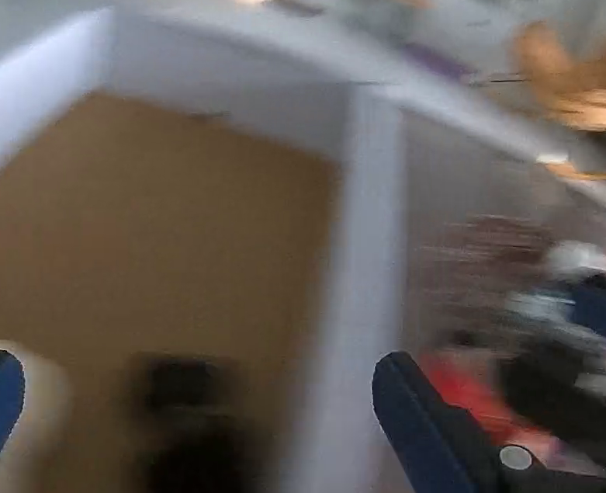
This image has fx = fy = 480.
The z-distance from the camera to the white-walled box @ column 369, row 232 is 29.6 cm.
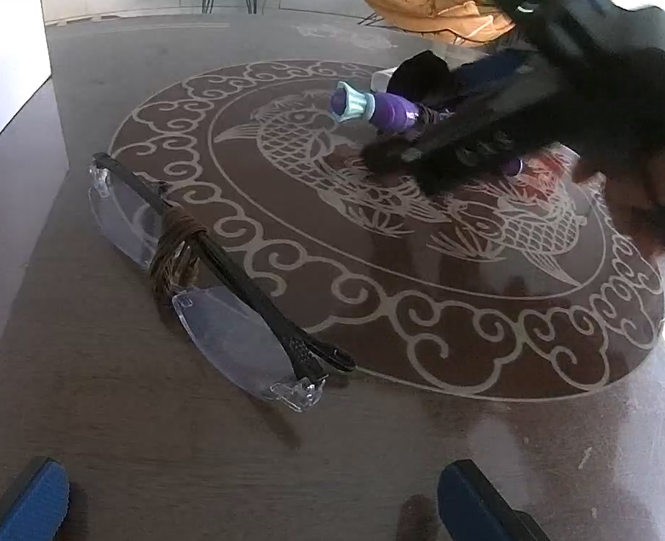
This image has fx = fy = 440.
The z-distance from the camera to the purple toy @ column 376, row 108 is 24.0 cm.
